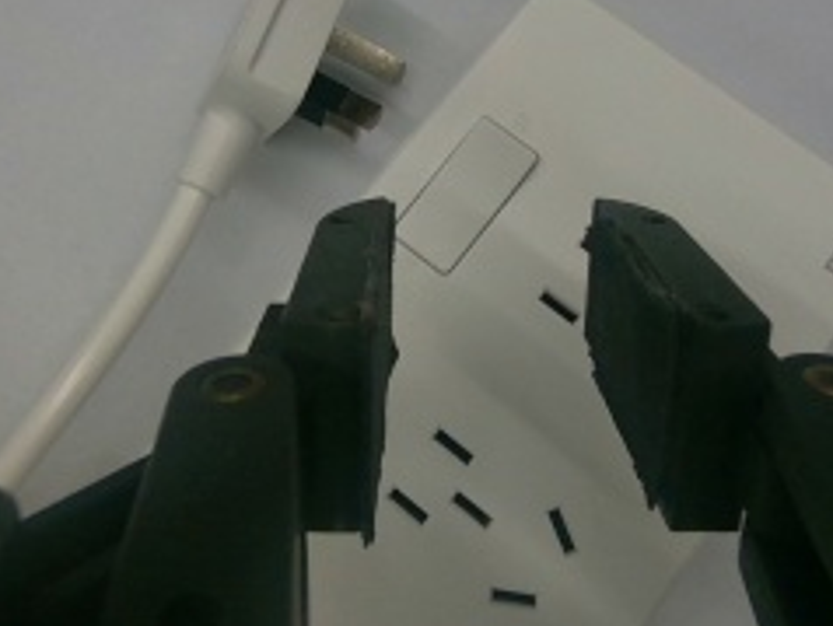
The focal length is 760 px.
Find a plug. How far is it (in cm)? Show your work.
Position in the image: (288, 57)
Endpoints: (226, 53), (373, 127)
Span in the image = √((373 - 226)² + (127 - 53)²) = 165 px
True span ≈ 3.4 cm
Depth = focal length × true span / span in the image = 760 × 3.4 / 165 = 15.7 cm
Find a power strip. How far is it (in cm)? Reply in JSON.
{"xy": [526, 547], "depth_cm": 12.9}
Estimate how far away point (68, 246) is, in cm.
16.9
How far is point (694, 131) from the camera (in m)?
0.145
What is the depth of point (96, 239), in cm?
16.9
